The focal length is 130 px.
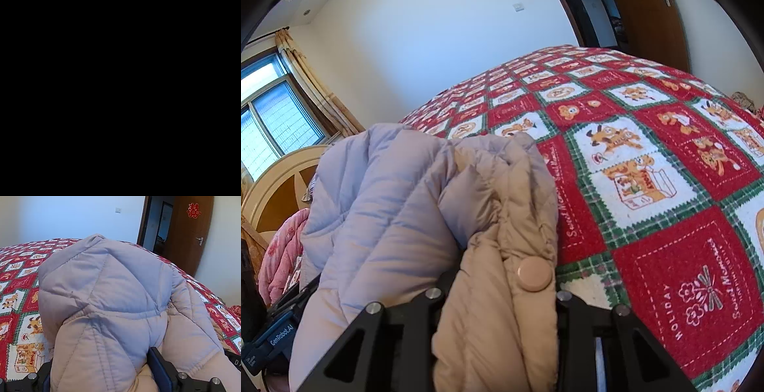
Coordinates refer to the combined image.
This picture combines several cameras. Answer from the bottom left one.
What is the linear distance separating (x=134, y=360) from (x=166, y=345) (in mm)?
44

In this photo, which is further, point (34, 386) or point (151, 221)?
point (151, 221)

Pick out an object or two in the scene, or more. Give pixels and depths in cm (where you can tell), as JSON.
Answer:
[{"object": "red paper ornament", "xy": [194, 210]}, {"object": "puffy quilted jacket", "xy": [105, 318], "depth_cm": 8.8}, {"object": "open brown door", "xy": [190, 232], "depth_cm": 192.1}]

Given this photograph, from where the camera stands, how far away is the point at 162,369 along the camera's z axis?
7.6 centimetres

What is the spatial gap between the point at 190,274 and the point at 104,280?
2383 millimetres

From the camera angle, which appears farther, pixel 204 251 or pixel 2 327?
pixel 204 251

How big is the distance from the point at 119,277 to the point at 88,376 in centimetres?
8.2

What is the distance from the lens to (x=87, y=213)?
168.0cm

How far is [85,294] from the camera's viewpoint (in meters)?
0.10

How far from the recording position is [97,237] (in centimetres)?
12.9

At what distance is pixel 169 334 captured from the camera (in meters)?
0.12

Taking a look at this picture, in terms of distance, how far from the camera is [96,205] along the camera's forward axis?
1651mm

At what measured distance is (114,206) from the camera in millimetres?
1755

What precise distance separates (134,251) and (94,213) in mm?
2044

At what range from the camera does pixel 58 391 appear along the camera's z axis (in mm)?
55

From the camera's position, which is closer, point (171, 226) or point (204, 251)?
point (204, 251)

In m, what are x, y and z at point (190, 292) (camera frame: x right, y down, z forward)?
(0.092, -0.005, 0.152)

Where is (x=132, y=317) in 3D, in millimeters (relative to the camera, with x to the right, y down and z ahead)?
(10, 19, 104)
